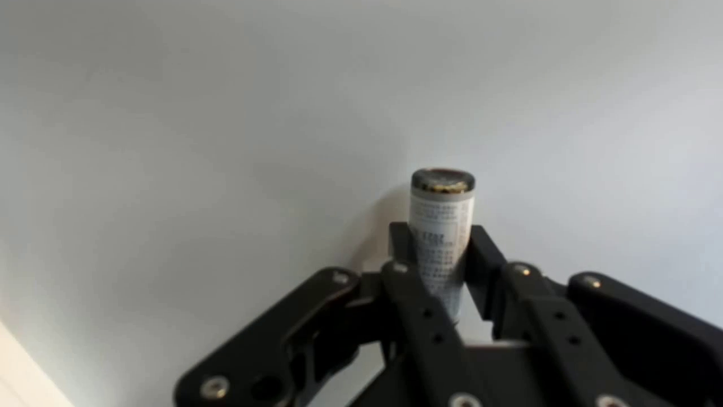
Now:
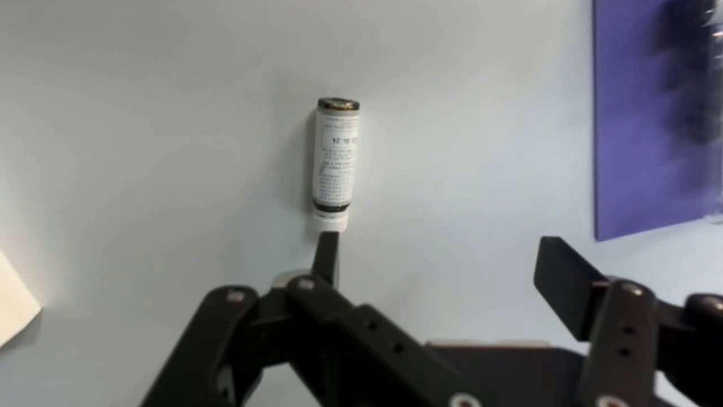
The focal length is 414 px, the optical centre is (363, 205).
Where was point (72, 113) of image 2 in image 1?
[126, 214]
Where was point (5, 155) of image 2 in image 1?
[46, 266]
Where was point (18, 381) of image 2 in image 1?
out of view
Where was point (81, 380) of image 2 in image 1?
out of view
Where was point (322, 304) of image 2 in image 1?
on the gripper
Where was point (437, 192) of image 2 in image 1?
hidden
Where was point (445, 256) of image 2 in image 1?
hidden
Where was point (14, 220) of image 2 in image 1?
[60, 337]
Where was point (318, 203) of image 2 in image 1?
hidden
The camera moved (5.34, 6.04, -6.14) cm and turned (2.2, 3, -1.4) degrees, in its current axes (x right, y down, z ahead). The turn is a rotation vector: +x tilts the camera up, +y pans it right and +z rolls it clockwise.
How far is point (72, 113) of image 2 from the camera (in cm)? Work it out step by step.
In image 1: (126, 214)
Lens distortion: small
Without the rotation = (126, 214) rotated by (-2.2, -3, 1.4) degrees = (96, 224)
Shift in y = 224 - 113 = 111 px
Pixels from centre = 224 - 205 = 19 px
Depth = (focal length * move down - pixels from centre * move ahead) / shift = (414 * 6.04 - 19 * (-6.14)) / 111 = (2500.56 - (-116.66)) / 111 = 2617.22 / 111 = 23.6 cm
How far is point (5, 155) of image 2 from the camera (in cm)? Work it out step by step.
In image 1: (46, 266)
Lens distortion: small
Without the rotation = (46, 266) rotated by (-2.2, -3, 1.4) degrees = (6, 277)
Shift in y = 277 - 155 = 122 px
Pixels from centre = 277 - 205 = 72 px
Depth = (focal length * move down - pixels from centre * move ahead) / shift = (414 * 6.04 - 72 * (-6.14)) / 122 = (2500.56 - (-442.08)) / 122 = 2942.64 / 122 = 24.1 cm
